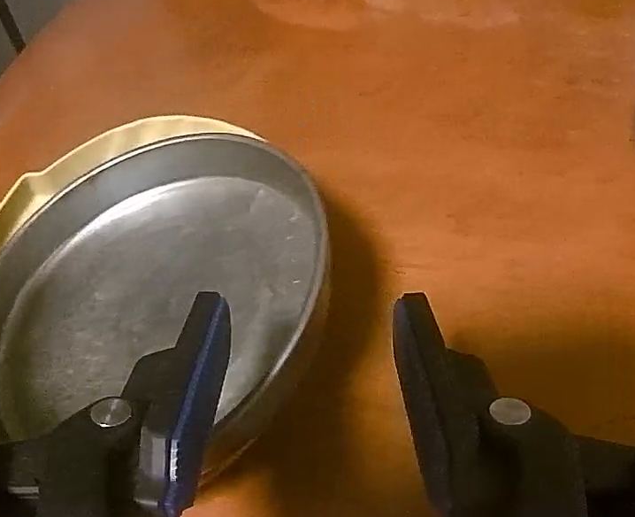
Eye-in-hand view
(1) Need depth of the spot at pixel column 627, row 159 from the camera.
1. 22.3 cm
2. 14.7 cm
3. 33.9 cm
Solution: 1
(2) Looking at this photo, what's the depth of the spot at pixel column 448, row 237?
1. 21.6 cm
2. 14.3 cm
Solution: 1
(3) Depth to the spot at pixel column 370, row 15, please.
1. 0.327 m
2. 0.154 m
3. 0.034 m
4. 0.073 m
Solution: 1
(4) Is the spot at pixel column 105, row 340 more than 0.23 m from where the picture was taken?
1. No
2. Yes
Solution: 1
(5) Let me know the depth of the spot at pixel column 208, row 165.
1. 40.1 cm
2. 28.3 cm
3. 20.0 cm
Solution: 3
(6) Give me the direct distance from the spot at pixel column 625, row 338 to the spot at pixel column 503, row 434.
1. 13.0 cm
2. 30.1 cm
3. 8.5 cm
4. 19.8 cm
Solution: 1
